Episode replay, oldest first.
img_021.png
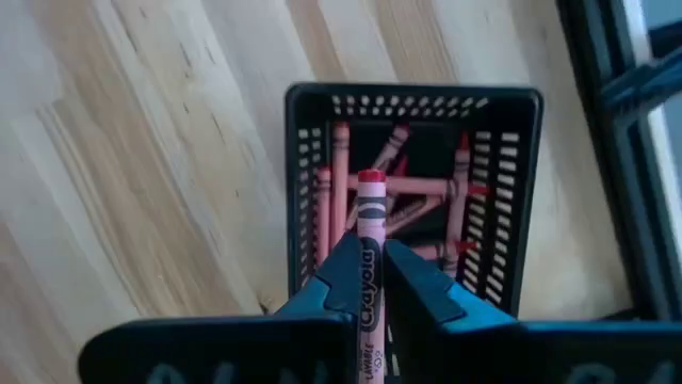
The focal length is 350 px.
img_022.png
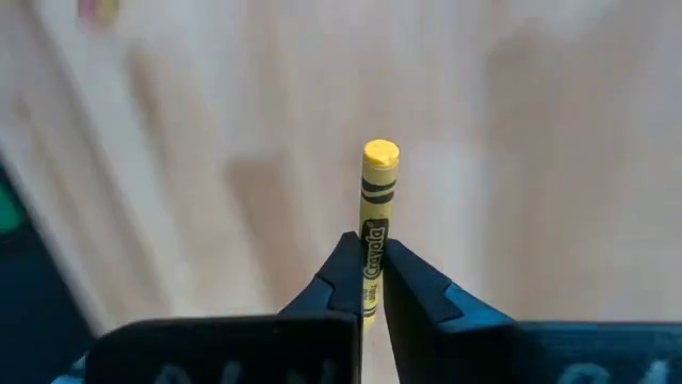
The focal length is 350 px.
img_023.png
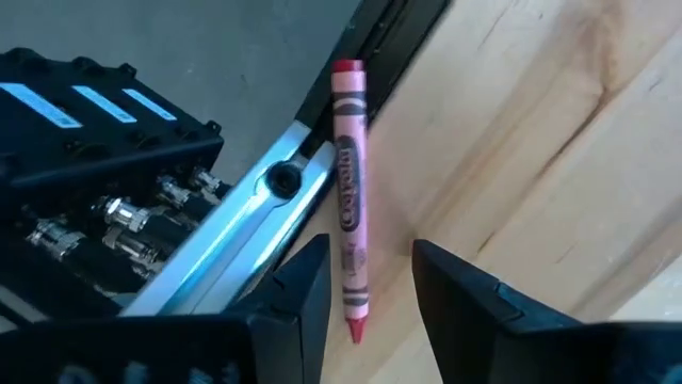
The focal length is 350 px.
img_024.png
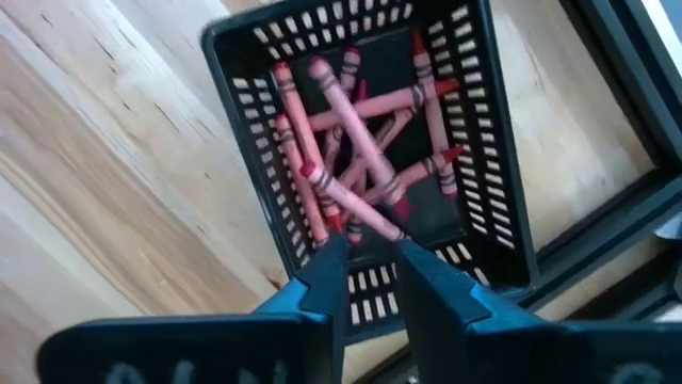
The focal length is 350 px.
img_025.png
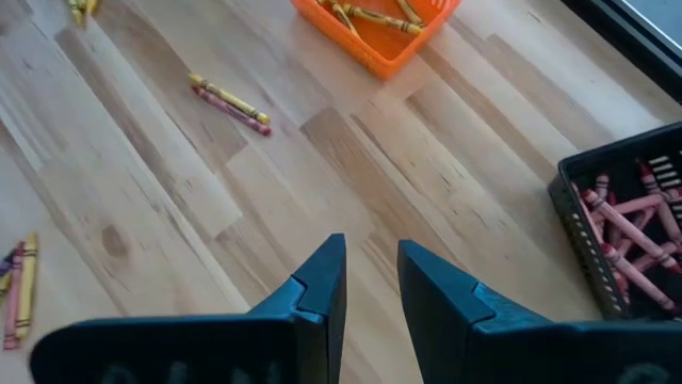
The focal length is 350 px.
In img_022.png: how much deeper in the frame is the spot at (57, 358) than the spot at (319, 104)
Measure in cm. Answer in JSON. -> {"answer_cm": 14.0}
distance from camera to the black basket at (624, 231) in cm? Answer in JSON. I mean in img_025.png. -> {"answer_cm": 26.8}
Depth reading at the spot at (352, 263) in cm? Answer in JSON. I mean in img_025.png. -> {"answer_cm": 29.9}
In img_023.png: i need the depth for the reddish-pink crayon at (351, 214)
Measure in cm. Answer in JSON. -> {"answer_cm": 9.9}
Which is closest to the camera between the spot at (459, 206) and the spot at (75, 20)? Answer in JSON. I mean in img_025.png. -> {"answer": "spot at (459, 206)"}
